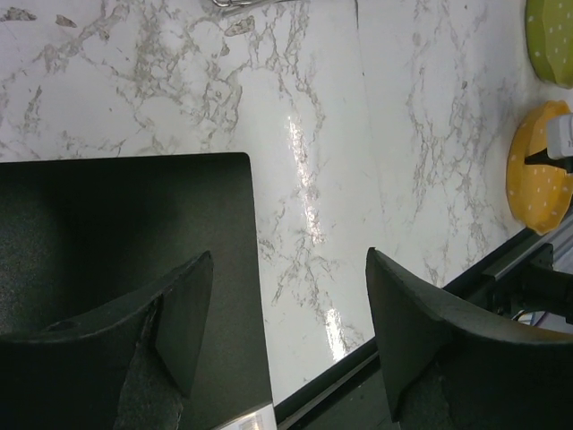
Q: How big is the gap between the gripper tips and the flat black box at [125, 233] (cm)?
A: 11.9cm
